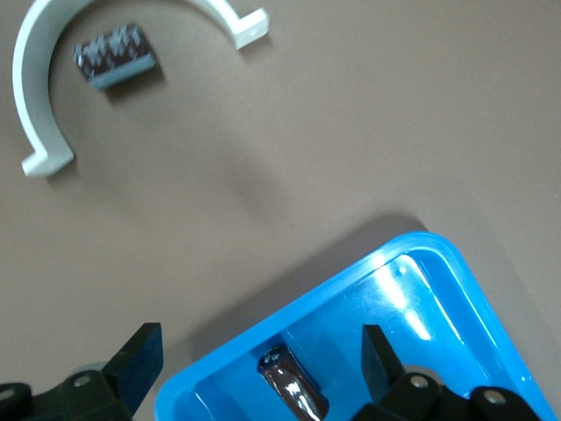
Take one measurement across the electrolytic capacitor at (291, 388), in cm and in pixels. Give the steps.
Real size ≈ 2.6 cm
Endpoints: (280, 397), (308, 375)
Size in the image = sqrt((308 - 280)^2 + (397 - 375)^2) = 36 px
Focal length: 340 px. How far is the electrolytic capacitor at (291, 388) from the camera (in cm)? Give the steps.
Distance from the camera = focal length * real size / size in the image = 340 * 2.6 / 36 = 24.6 cm
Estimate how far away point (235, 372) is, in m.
0.284
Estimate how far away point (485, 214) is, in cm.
27.3
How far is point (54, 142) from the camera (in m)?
0.246
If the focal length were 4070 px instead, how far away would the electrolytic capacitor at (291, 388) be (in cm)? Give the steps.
Distance from the camera = focal length * real size / size in the image = 4070 * 2.6 / 36 = 293.9 cm
